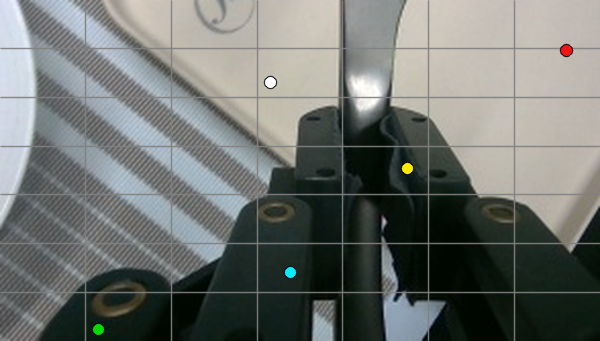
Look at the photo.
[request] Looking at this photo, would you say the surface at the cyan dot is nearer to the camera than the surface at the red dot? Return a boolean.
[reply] True
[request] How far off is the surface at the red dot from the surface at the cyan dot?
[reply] 24.8 centimetres.
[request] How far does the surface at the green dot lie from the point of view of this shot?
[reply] 5.7 centimetres.
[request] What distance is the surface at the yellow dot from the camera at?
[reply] 9.0 centimetres.
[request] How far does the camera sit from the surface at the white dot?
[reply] 21.9 centimetres.
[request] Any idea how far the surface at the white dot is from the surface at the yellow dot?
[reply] 14.1 centimetres.
